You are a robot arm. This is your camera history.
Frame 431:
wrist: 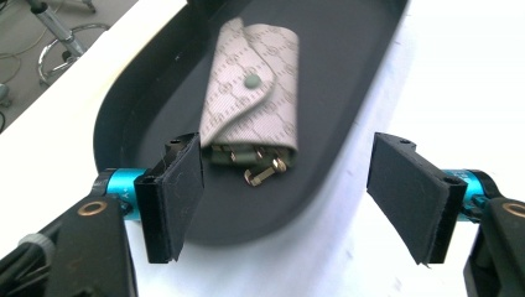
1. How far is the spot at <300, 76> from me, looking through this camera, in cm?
21.2 centimetres
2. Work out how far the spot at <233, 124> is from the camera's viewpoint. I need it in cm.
16.3 centimetres
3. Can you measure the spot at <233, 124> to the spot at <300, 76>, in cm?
8.0 centimetres
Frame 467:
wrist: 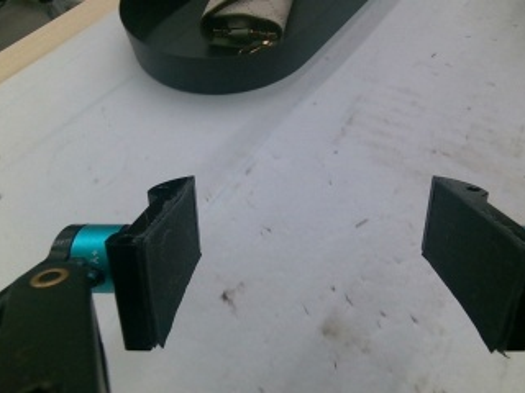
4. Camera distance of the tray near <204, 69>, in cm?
23.5 centimetres
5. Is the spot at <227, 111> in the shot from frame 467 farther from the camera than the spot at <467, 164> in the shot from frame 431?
yes
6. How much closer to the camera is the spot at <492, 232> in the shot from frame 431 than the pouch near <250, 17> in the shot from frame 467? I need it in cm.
18.8 centimetres
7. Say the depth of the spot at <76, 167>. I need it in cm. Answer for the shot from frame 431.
18.7 centimetres
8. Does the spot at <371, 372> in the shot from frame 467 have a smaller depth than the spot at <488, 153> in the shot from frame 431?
yes
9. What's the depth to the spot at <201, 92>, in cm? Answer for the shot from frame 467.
25.3 centimetres
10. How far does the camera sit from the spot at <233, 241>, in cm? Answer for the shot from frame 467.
18.9 centimetres
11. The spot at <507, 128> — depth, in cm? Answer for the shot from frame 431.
18.1 centimetres
